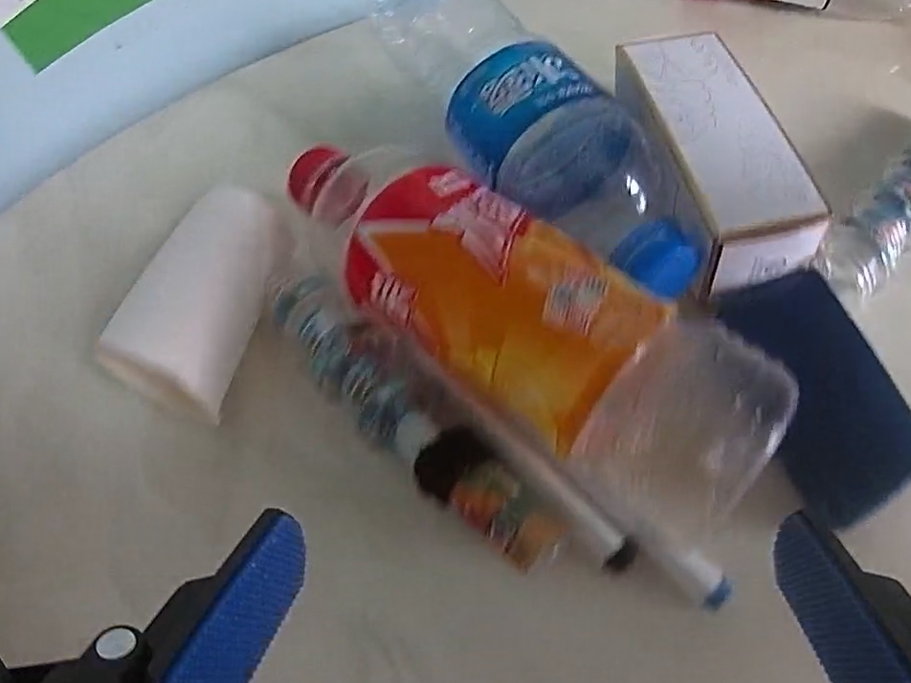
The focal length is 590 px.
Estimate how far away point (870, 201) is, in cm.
22.2
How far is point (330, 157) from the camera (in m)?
0.223
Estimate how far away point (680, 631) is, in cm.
17.0
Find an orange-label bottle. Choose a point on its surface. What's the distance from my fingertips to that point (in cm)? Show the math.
Where the fingertips would meet: pixel (537, 520), depth ≈ 13.1 cm
Orange-label bottle: pixel (518, 311), depth ≈ 16.6 cm
Ahead = object depth - fingertip depth = 16.6 - 13.1 = 3.5 cm
Right of the fingertips ≈ -0.5 cm
Down from the fingertips ≈ -5.1 cm
Total distance = √(ahead² + right² + down²) = √(3.5² + (-0.5)² + (-5.1)²) = 6.2 cm
